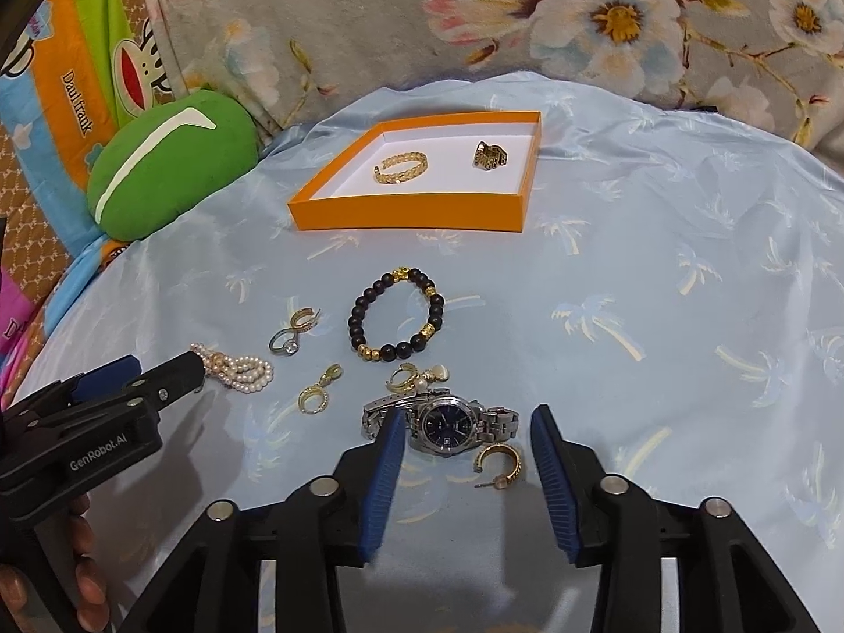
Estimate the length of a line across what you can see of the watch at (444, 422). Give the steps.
Physical size ≈ 6.3 cm
Edge pixels: (367, 404), (511, 438)
Size in pixels = √((511 - 367)² + (438 - 404)²) = 148 px
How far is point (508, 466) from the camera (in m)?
0.136
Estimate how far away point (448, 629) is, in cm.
9.1
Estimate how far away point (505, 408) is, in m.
0.155
